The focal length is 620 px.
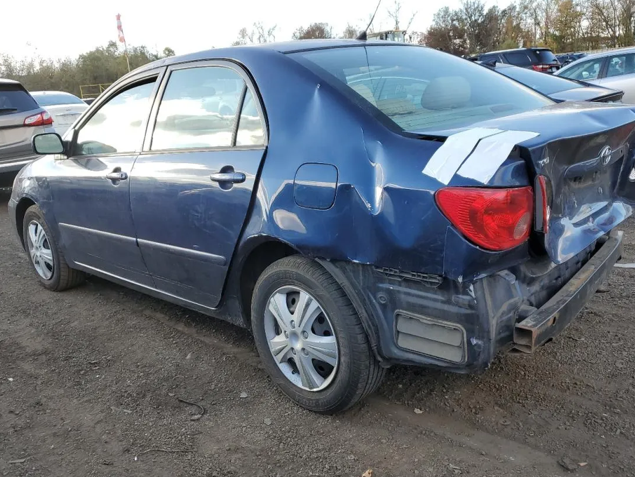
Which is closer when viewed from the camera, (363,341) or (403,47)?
(363,341)

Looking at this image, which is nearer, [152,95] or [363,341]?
[363,341]

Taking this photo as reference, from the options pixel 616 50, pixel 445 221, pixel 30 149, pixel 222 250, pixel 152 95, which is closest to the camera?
pixel 445 221

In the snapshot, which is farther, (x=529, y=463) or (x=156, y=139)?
(x=156, y=139)

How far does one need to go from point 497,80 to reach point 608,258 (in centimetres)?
117

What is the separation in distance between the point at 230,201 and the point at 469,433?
1.52 metres

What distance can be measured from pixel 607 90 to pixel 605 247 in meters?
4.16

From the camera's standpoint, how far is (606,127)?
2.58 meters

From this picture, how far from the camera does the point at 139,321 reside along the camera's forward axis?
425cm

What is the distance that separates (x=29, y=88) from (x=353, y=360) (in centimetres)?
4163

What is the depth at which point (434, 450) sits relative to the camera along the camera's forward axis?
2.58m

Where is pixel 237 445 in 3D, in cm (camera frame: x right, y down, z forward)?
(-36, 92, 274)

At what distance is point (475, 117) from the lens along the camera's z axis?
2801 mm

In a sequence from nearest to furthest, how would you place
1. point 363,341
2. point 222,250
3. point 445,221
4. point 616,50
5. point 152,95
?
point 445,221 < point 363,341 < point 222,250 < point 152,95 < point 616,50

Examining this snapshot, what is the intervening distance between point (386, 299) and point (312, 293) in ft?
1.24

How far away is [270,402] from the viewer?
10.1 ft

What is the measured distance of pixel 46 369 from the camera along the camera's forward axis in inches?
142

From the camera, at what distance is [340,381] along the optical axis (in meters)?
2.72

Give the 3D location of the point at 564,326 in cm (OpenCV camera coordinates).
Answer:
(102, 36, 253)

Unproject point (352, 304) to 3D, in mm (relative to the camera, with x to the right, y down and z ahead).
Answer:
(149, 277, 2599)

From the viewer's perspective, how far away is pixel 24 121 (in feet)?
28.6

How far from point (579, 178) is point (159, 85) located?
2.37m

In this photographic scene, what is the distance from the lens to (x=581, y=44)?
41.3 metres
